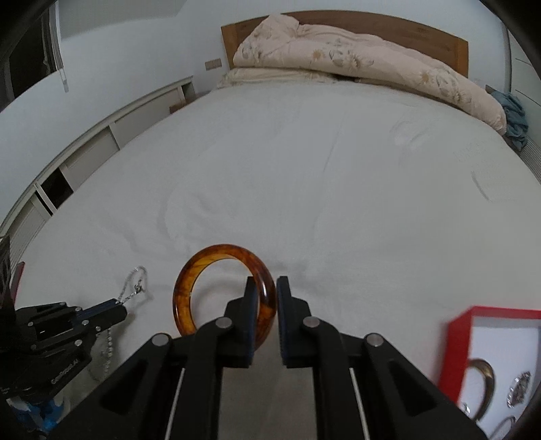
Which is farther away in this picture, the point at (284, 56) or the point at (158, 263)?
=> point at (284, 56)
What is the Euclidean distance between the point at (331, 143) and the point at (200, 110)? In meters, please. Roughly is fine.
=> 0.63
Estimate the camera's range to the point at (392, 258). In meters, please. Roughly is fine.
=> 0.17
